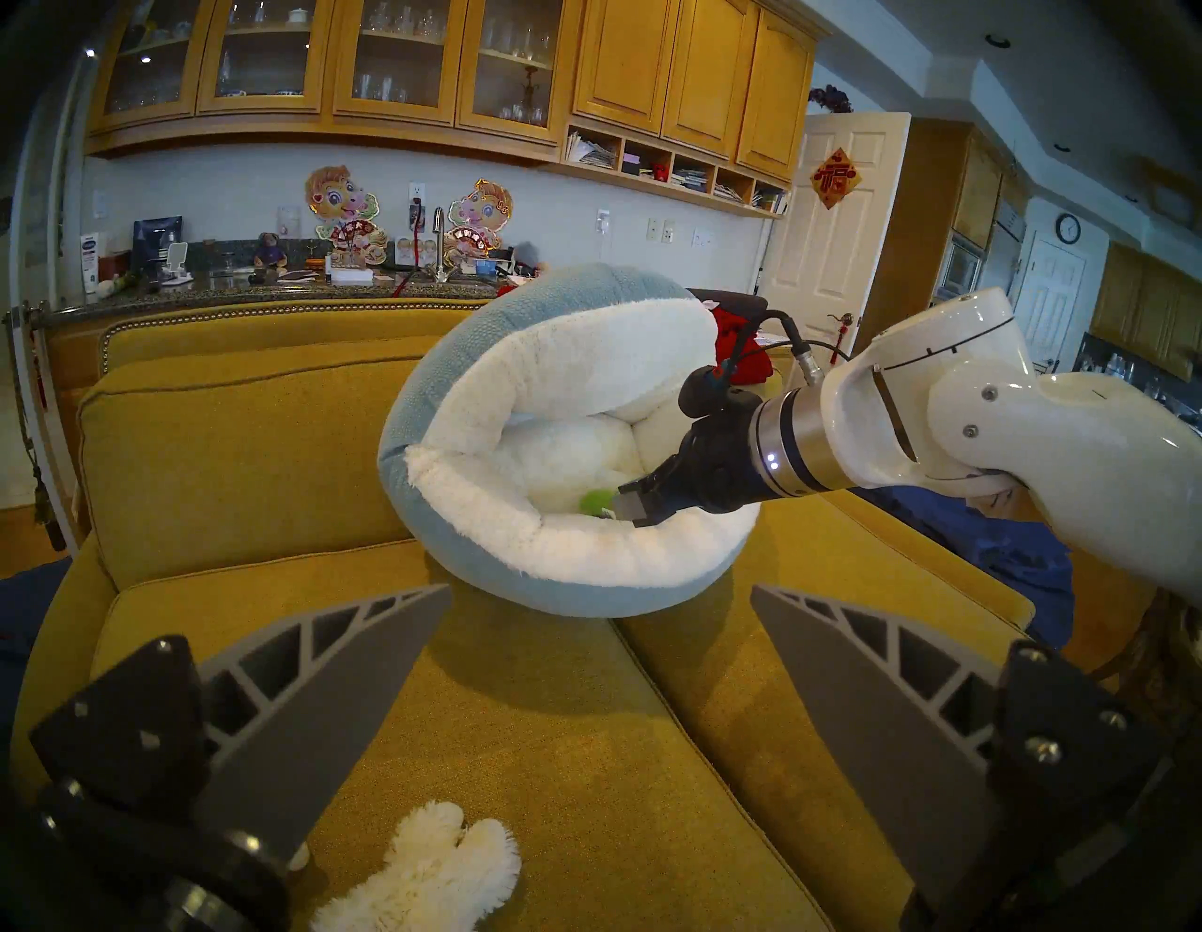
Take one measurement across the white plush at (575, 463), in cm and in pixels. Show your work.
True size ≈ 24.0 cm
Edge pixels: (543, 321), (603, 585)
Apparent size = √((603 − 543)² + (585 − 321)²) = 271 px
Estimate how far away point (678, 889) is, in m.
0.287
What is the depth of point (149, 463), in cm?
48.5
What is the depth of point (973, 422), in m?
0.204
